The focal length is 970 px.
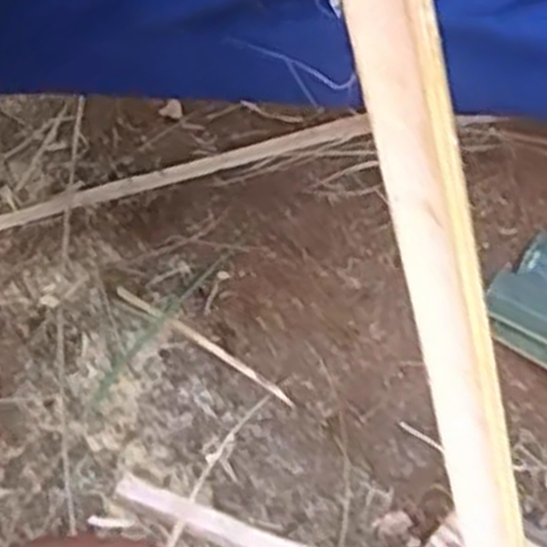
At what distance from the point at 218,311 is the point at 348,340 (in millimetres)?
81

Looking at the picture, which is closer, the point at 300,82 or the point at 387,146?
the point at 387,146

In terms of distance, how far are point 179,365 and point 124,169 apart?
145 mm

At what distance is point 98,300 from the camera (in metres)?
0.61

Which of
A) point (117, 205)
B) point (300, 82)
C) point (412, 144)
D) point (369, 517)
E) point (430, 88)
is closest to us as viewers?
point (430, 88)

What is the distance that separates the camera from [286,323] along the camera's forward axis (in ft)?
1.97

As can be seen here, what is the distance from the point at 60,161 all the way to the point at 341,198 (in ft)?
0.64

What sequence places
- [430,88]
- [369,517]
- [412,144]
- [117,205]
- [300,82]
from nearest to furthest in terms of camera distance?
[430,88] → [412,144] → [300,82] → [369,517] → [117,205]

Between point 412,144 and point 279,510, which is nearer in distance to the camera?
point 412,144

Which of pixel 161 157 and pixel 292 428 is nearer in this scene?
pixel 292 428

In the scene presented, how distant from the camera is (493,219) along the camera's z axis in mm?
619

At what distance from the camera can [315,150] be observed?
0.64 meters

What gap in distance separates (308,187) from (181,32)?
0.718ft

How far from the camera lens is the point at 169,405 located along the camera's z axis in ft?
1.93

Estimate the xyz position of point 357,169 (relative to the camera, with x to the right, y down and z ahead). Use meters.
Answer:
(0.055, -0.069, 0.640)

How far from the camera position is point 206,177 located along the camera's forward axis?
63.9 centimetres

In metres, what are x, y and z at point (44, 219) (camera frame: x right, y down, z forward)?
(-0.150, -0.035, 0.635)

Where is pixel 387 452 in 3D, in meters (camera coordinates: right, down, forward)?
(0.064, 0.100, 0.572)

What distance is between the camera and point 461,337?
0.26m

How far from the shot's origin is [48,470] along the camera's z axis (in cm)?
57.7

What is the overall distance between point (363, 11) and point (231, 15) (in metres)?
0.23

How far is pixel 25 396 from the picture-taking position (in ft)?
1.95

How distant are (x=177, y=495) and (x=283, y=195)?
0.646ft
